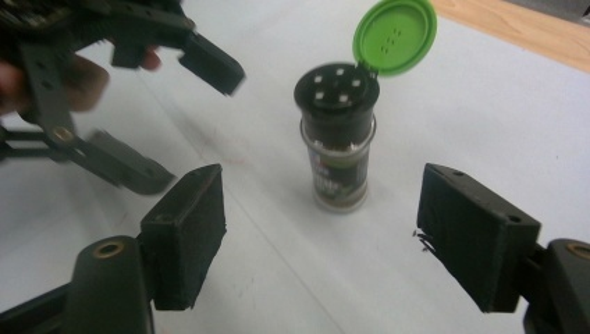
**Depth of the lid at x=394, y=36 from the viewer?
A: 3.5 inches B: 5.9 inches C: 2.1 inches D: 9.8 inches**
B

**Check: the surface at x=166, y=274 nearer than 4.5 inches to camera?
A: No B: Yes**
B

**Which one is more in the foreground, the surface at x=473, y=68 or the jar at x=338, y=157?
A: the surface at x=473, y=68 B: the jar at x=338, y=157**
B

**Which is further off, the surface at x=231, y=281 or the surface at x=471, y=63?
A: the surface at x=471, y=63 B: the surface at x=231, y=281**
A

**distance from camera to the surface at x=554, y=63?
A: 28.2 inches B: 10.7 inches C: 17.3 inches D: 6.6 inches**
B

